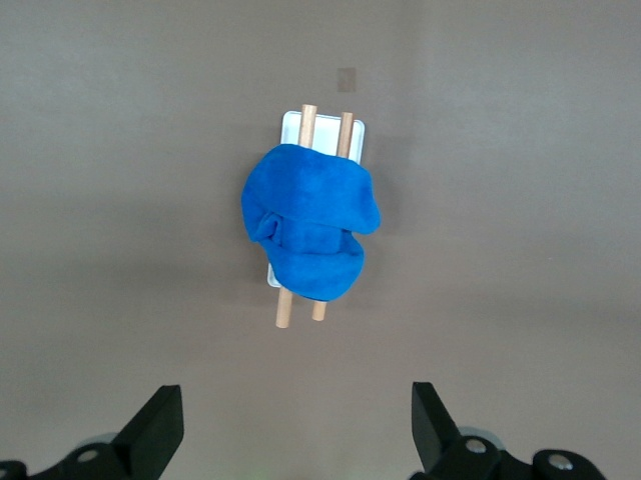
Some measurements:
Along the direction of approach, how far does the towel at [305, 199] lie ahead of the tips?
(A) 236 mm
(B) 514 mm
(A)
How much should the hand move up or down, in its own frame, to line up with the towel at [305, 199]?
(A) down 87 mm
(B) up 87 mm
(B)
